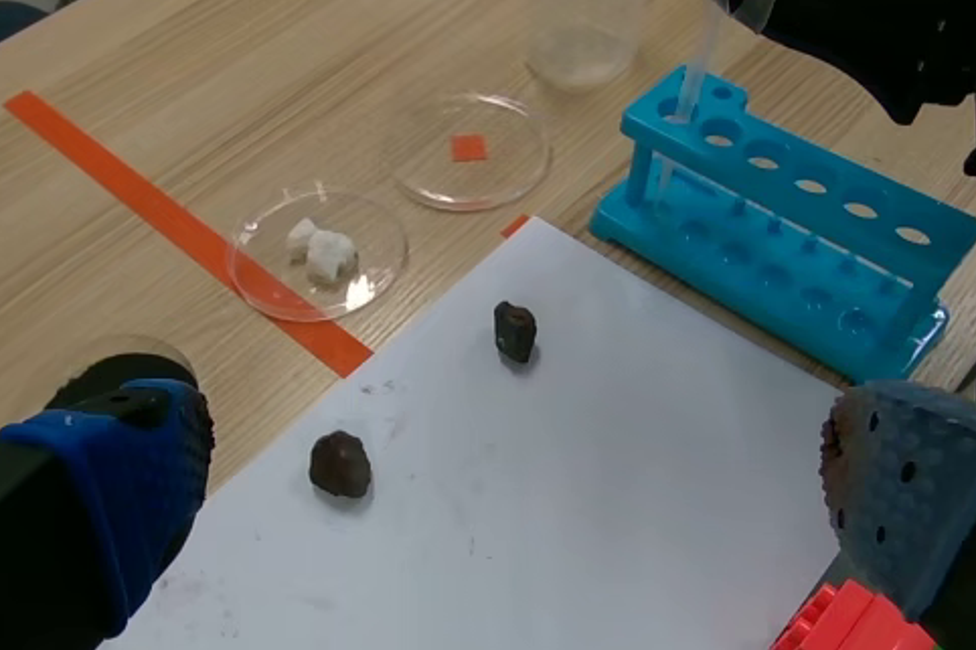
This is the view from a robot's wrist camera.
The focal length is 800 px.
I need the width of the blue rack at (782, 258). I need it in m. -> Around 0.076 m across.
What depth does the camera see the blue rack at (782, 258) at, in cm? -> 36.9 cm, roughly.
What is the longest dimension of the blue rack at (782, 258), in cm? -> I'd put the blue rack at (782, 258) at 16.0 cm.
